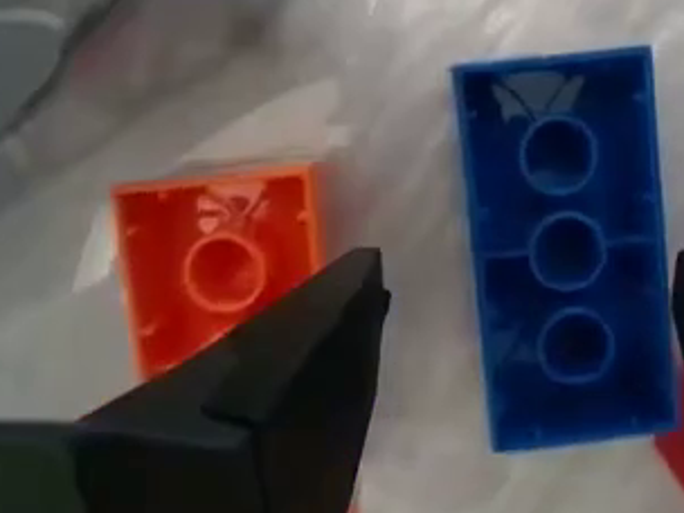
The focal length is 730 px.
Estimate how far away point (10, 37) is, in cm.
13.2
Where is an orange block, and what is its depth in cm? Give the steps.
Pixel: (221, 244)
Edge pixels: (125, 282), (322, 258)
Span in the image = √((322 - 125)² + (282 - 258)²) = 198 px
Actual span ≈ 3.5 cm
Depth = focal length × actual span / span in the image = 730 × 3.5 / 198 = 12.9 cm
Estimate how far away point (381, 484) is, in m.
0.144
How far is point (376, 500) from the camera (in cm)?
14.4
